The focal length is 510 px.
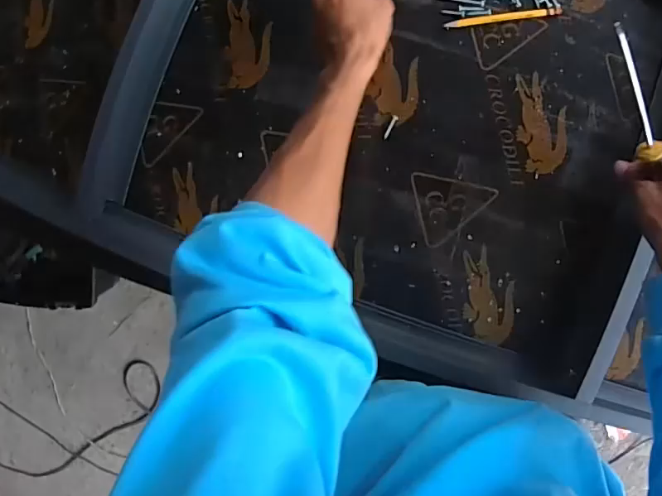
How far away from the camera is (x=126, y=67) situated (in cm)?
50.4

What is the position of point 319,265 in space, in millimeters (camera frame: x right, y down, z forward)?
(-7, 10, 289)

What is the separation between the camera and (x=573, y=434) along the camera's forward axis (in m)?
0.406

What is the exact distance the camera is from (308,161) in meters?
0.336

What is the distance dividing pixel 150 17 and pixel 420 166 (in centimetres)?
34.4

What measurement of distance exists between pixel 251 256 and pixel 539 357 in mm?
382

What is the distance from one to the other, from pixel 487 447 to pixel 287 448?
0.188 m

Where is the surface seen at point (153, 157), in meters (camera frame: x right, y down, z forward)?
(-0.208, -0.101, 0.554)

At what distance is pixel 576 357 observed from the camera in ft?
1.646

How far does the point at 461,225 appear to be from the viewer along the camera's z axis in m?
0.517

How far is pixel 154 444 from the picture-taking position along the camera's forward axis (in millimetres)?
189

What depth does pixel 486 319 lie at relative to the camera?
52.2cm

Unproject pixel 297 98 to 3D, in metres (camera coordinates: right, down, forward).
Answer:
(-0.040, -0.157, 0.525)

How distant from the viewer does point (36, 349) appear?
1465 millimetres

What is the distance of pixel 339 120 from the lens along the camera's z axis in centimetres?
36.4
